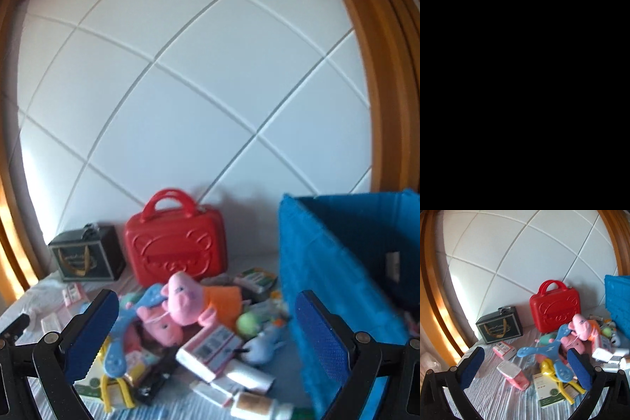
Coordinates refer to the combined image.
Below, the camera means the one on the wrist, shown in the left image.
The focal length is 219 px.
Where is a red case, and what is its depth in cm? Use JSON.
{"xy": [176, 239], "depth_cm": 59.4}
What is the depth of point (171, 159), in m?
0.683
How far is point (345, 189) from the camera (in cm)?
69.7
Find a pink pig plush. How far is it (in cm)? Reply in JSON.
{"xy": [183, 301], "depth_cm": 43.8}
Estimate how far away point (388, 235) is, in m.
0.459
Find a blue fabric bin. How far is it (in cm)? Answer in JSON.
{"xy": [345, 269], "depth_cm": 19.9}
